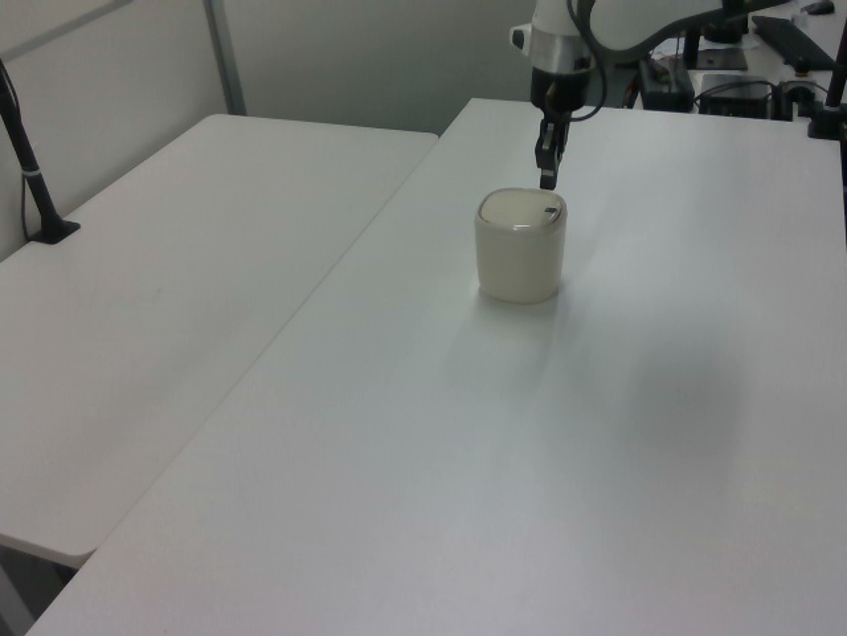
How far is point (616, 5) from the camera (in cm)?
85.5
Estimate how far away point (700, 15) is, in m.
0.843
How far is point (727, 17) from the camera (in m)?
0.839
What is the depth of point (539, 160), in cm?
109.5
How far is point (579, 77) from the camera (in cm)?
103.6
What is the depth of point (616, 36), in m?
0.871
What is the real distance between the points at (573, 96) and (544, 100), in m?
0.037
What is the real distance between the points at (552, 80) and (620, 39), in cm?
16.6
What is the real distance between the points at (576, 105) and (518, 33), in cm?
12.3
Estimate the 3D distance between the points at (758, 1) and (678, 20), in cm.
7.9
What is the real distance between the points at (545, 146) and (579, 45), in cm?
13.3
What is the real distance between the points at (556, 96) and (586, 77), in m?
0.046
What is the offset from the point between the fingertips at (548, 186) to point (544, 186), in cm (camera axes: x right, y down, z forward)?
-0.8, 0.2, -1.3
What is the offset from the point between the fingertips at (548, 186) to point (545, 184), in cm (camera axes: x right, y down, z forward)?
-0.6, 0.1, -1.6
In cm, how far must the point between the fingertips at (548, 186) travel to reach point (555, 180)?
1.9
